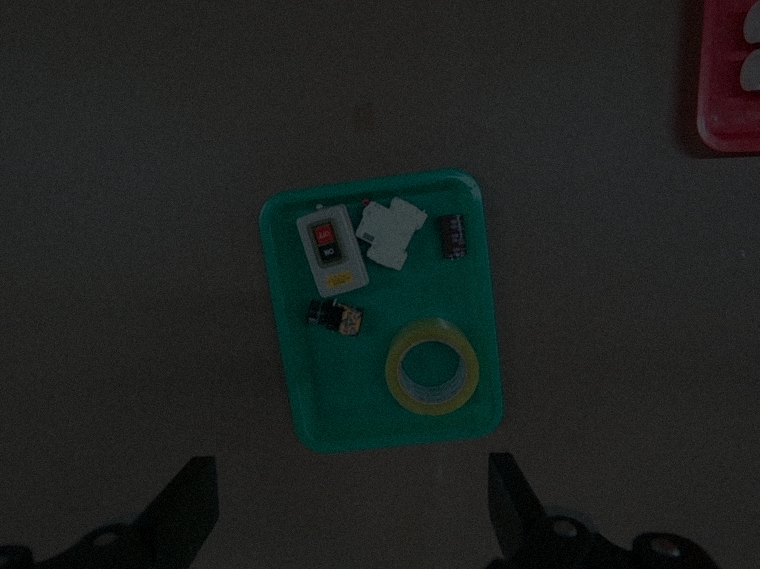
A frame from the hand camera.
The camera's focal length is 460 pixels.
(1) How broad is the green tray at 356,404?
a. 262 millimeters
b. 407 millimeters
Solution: a
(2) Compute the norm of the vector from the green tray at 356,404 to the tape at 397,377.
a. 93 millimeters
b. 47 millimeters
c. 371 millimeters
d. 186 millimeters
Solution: a
